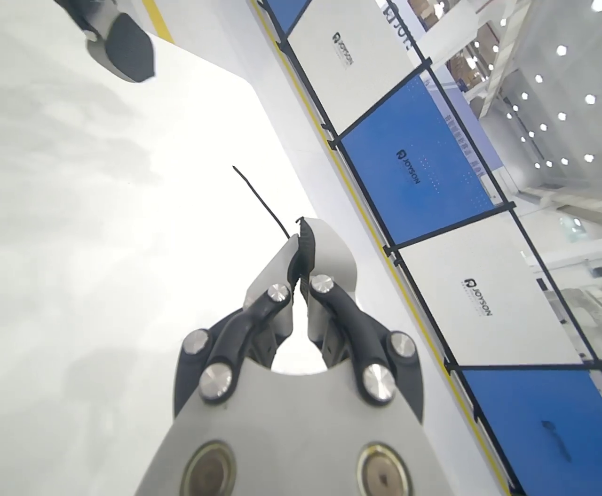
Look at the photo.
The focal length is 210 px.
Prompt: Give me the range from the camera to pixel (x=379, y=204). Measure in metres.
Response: 2.012

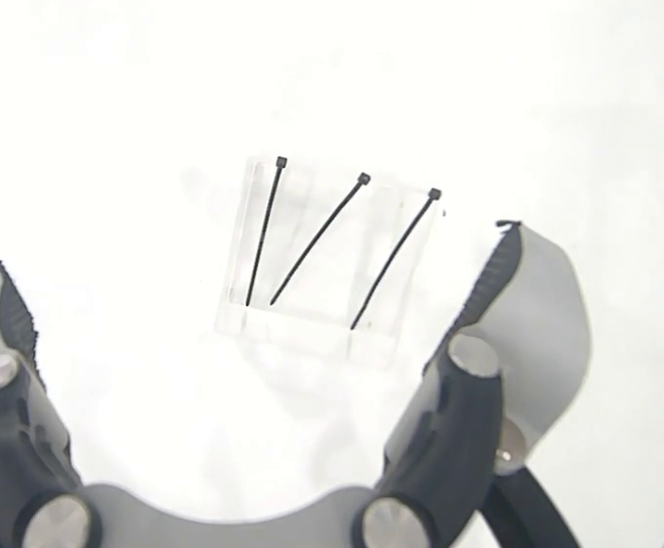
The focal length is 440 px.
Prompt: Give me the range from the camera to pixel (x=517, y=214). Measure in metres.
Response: 0.258

